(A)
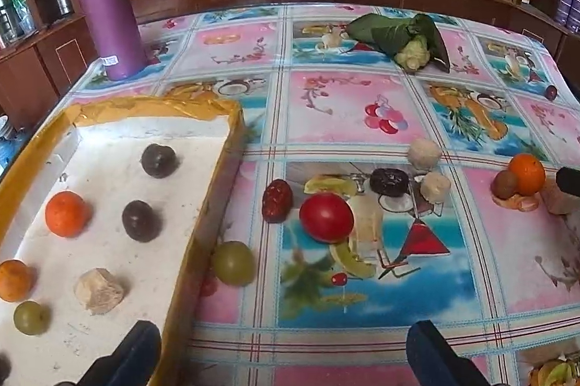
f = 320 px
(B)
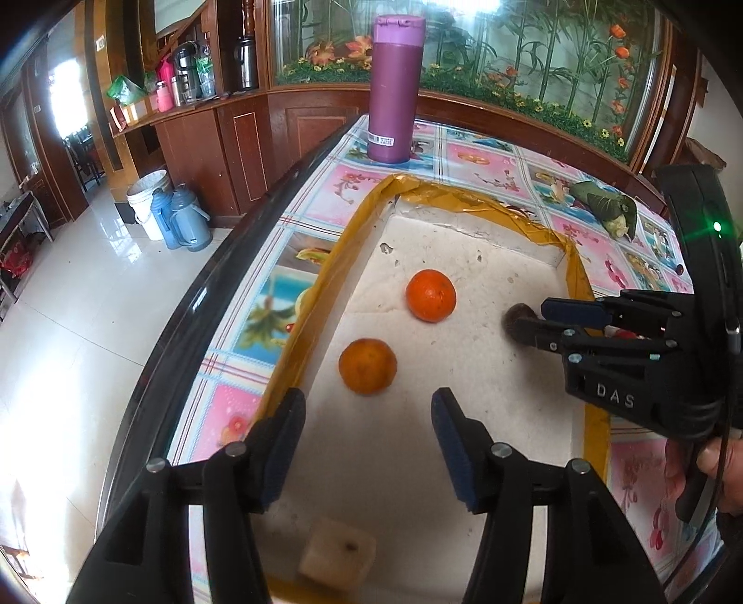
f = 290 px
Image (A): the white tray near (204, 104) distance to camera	0.23 m
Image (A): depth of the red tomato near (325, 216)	0.18 m
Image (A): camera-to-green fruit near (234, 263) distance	0.17 m
